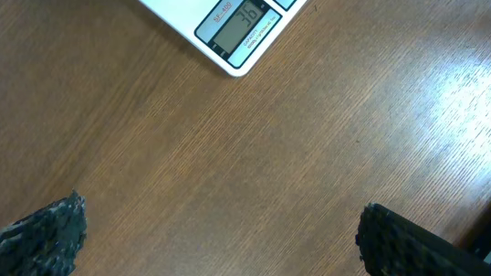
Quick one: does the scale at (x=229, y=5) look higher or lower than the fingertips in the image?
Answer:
Higher.
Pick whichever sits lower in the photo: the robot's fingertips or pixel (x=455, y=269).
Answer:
Pixel (x=455, y=269).
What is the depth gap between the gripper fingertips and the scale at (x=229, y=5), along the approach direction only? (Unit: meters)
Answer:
Approximately 0.228 metres.
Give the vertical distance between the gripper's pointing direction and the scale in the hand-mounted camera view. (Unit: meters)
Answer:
Up by 0.039 metres.
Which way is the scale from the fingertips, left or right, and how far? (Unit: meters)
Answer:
Right by 0.003 metres.
